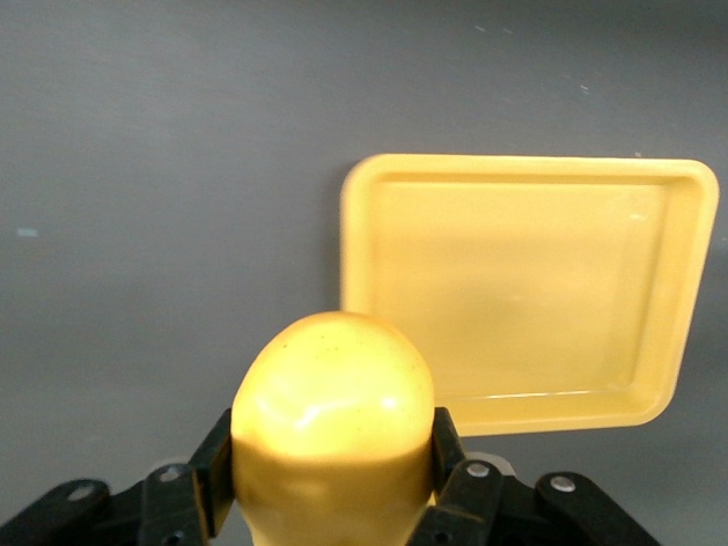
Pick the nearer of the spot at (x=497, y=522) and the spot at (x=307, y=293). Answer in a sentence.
Depth-wise, of the spot at (x=497, y=522) and the spot at (x=307, y=293), the nearer is the spot at (x=497, y=522).
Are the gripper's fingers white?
No, the gripper's fingers are black.
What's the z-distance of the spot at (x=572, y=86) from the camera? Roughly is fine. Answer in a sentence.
The estimated depth of the spot at (x=572, y=86) from the camera is 37 cm.
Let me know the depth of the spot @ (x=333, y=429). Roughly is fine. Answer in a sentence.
The distance from the camera to the spot @ (x=333, y=429) is 12 cm.
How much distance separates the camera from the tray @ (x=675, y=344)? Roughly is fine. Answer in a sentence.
Relative to the camera, the tray @ (x=675, y=344) sits at a depth of 42 cm.
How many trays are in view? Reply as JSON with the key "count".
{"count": 1}
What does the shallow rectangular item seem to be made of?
Smooth plastic
